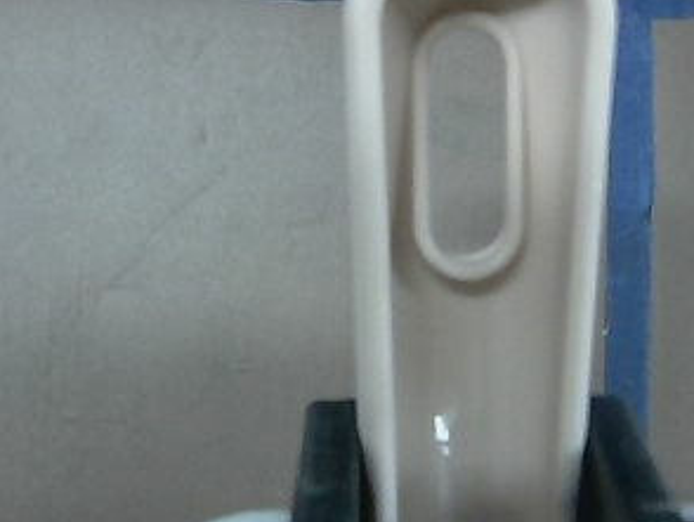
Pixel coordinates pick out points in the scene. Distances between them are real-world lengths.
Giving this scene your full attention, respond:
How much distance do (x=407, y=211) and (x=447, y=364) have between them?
24 millimetres

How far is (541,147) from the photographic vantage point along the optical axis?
5.63 inches

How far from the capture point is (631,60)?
0.249 metres

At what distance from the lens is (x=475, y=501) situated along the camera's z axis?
164 millimetres

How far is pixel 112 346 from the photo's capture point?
25.2 centimetres

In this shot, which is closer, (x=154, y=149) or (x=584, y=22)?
(x=584, y=22)

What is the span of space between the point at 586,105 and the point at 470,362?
42 mm

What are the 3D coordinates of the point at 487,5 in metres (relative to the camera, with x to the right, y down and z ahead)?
(0.018, -0.033, 0.141)

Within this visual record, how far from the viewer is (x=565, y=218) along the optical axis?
0.142 meters

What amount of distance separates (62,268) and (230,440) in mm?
54

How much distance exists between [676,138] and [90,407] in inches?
5.72

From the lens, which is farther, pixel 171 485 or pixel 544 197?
pixel 171 485

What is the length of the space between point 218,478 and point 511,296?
11.7 centimetres

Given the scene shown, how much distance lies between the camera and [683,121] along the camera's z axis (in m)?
0.248

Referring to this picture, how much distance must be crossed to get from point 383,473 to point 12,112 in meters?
0.148

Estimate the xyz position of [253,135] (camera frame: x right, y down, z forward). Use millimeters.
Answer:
(-21, -29, 252)

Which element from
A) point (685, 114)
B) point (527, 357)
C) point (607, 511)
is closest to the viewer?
point (607, 511)

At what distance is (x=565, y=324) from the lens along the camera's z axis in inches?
5.75

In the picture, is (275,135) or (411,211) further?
(275,135)

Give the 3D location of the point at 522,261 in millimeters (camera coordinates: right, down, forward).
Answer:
(24, 0, 151)

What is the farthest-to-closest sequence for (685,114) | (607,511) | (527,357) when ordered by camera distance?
(685,114), (527,357), (607,511)

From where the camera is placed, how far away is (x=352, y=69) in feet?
0.416

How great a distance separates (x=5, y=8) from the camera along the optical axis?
0.838ft
